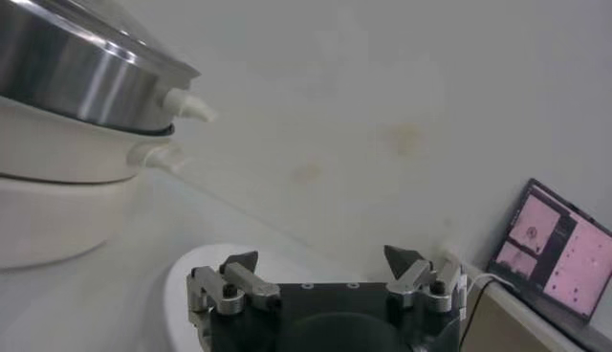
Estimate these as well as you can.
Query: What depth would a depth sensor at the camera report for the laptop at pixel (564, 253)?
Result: 79.7 cm.
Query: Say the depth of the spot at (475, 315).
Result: 58.9 cm.
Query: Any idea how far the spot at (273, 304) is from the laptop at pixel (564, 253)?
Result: 94.2 cm.
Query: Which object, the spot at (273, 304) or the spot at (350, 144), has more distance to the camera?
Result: The spot at (350, 144).
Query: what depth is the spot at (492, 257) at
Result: 75.7 cm.
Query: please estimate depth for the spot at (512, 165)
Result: 75.5 cm.
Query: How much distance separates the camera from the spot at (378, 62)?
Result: 66.9 cm.
